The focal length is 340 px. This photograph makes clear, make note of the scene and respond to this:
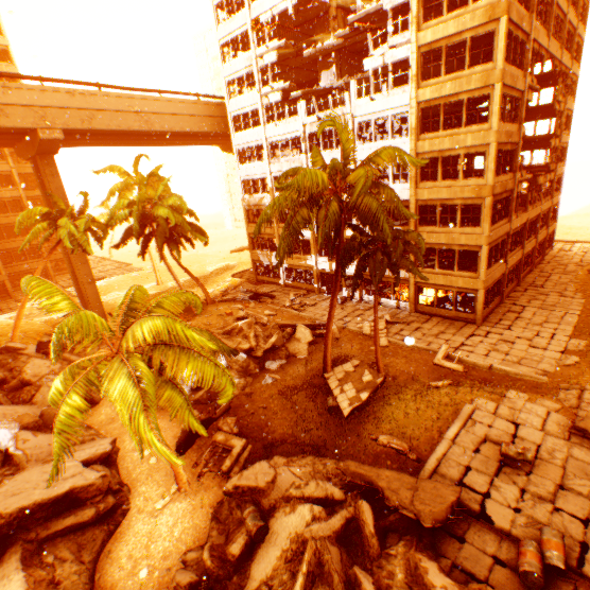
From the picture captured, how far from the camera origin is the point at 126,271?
169 ft

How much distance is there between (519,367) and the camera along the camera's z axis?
1791cm

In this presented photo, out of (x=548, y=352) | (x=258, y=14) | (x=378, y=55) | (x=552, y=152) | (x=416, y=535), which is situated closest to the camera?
(x=416, y=535)

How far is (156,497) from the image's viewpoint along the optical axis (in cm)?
1250

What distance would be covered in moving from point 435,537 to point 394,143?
2296 cm

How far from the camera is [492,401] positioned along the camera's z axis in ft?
48.3

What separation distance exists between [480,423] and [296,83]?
3965 cm

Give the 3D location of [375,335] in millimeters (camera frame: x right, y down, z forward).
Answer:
(4295, 2197, 17860)

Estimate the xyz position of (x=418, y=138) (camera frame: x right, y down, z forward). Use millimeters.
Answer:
(8275, -10399, 22588)

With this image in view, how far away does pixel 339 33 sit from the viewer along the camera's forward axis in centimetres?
2455

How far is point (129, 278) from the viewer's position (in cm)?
4759

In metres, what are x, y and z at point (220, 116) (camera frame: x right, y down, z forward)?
(-7.94, -19.11, 37.38)

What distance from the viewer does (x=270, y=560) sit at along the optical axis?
922cm

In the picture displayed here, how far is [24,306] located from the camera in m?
25.6

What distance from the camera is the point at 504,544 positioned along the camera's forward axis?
29.8ft

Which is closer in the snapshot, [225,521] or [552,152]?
[225,521]

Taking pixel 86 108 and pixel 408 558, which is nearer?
pixel 408 558

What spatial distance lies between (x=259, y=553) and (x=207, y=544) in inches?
68.7

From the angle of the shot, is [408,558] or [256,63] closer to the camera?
[408,558]

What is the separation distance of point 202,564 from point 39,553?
471 centimetres

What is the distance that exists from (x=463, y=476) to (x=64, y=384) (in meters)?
12.6

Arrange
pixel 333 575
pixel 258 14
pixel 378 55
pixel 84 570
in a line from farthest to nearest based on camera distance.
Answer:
pixel 258 14 > pixel 378 55 > pixel 84 570 > pixel 333 575

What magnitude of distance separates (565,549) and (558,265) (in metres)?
33.2
